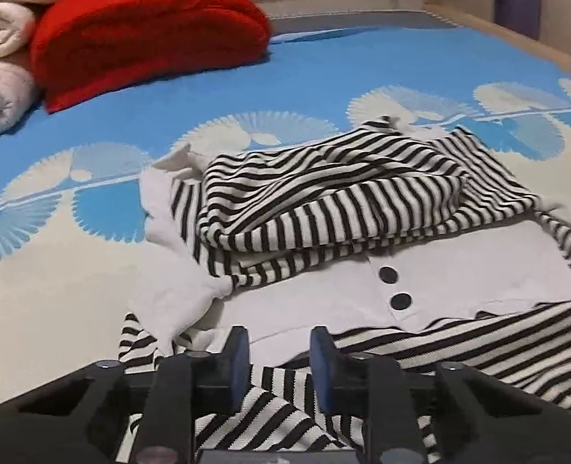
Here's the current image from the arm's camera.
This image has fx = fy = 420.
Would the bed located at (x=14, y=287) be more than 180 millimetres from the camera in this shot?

Yes

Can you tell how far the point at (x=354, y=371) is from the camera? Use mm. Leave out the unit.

99

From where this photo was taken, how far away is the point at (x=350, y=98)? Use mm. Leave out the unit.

771

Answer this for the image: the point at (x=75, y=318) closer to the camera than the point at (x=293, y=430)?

No

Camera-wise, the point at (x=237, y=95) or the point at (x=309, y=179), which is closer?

point at (x=309, y=179)

